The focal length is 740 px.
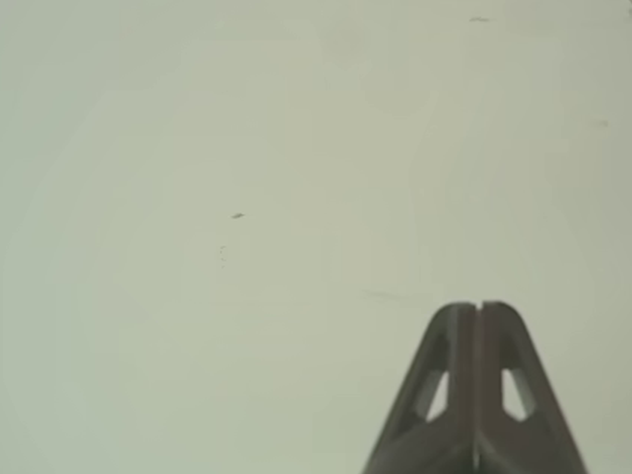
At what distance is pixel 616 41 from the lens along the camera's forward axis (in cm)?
59.3

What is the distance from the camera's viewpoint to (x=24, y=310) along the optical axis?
717 millimetres

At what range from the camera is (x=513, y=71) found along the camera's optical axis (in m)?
0.610

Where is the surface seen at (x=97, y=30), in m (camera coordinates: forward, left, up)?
(0.627, 0.159, 0.153)

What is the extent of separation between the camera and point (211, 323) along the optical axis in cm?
71.0

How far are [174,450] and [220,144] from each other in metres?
0.310

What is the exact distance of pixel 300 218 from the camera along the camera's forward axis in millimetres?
668

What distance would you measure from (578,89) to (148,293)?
41.3 centimetres

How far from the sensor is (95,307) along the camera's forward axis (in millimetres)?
711

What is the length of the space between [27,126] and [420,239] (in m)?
0.321

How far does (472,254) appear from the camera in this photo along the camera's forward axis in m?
0.668

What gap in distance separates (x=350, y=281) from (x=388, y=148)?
0.127 m

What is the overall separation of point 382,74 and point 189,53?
14.8 centimetres

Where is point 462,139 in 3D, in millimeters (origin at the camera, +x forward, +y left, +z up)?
(632, -122, 84)

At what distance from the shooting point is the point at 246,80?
24.87 inches

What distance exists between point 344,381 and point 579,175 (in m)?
0.296

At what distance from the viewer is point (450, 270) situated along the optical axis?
2.215ft

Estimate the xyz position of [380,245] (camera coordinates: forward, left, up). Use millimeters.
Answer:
(671, -56, -7)
